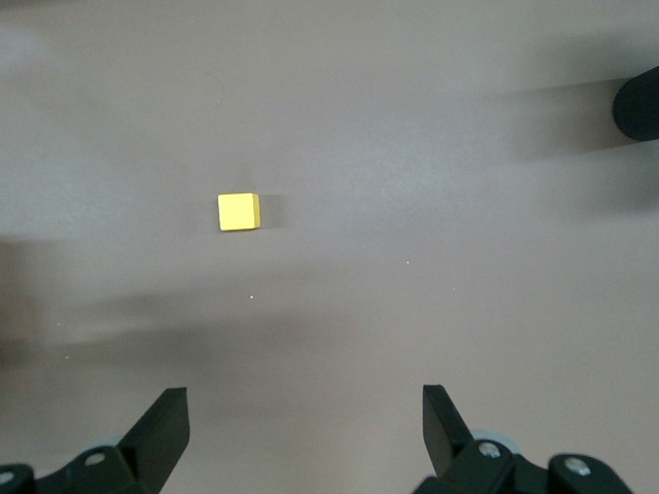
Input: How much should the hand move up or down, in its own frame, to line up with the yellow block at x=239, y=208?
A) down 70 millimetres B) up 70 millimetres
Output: B
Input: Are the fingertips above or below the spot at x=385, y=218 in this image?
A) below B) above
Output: A
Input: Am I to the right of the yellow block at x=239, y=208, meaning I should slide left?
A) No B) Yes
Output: B
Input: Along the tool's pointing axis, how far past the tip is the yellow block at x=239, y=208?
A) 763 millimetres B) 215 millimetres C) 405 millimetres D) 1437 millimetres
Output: C
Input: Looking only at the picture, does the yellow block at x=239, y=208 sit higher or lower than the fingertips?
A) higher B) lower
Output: A
